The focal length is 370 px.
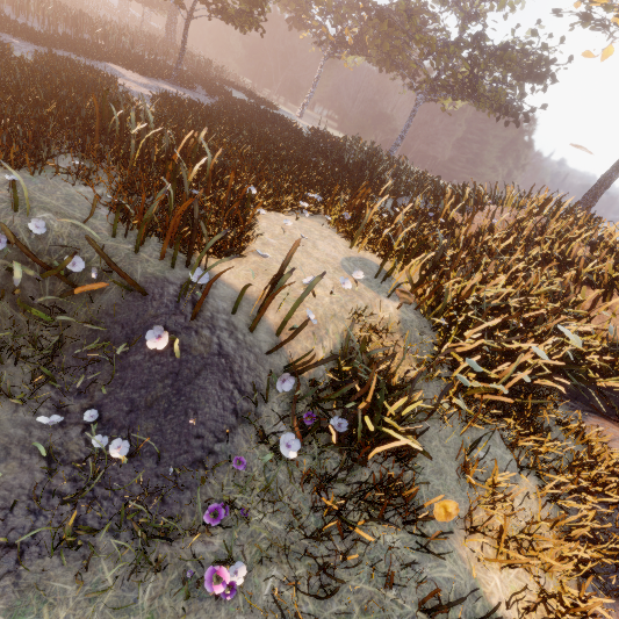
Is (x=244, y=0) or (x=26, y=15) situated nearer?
(x=244, y=0)

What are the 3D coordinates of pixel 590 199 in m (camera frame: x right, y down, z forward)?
(20.42, -8.08, 27.91)

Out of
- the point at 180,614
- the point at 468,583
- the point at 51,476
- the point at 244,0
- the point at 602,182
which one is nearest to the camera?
the point at 180,614

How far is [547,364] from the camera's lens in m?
8.40

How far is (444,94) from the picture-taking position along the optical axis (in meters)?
31.2

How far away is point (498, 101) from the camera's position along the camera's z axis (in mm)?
26989

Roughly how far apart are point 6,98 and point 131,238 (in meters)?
5.34

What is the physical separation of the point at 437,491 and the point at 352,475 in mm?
1190

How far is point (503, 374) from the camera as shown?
646 centimetres

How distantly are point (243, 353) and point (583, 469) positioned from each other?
5.75 meters

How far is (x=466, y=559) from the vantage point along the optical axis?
420 cm

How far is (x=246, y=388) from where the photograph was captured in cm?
429

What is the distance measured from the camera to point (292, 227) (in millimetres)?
8340

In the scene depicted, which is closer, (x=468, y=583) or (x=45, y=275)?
(x=468, y=583)

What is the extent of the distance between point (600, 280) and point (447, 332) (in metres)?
5.91

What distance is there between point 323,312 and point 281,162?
8488 millimetres

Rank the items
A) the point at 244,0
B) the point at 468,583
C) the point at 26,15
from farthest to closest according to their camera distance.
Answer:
the point at 26,15 > the point at 244,0 > the point at 468,583

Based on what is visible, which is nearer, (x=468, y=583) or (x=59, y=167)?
(x=468, y=583)

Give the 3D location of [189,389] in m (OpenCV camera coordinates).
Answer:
(-1.33, 0.88, 4.06)

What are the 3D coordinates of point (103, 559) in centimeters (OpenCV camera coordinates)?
(-175, 211, 311)

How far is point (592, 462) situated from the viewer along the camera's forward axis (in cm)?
619

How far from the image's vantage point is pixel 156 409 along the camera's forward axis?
4050 millimetres

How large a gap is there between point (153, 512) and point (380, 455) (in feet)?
9.00
